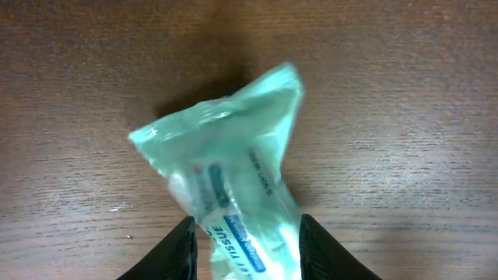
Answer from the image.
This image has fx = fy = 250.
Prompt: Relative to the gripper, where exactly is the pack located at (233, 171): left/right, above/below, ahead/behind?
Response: left by 5mm, then up by 20mm, then forward by 11mm

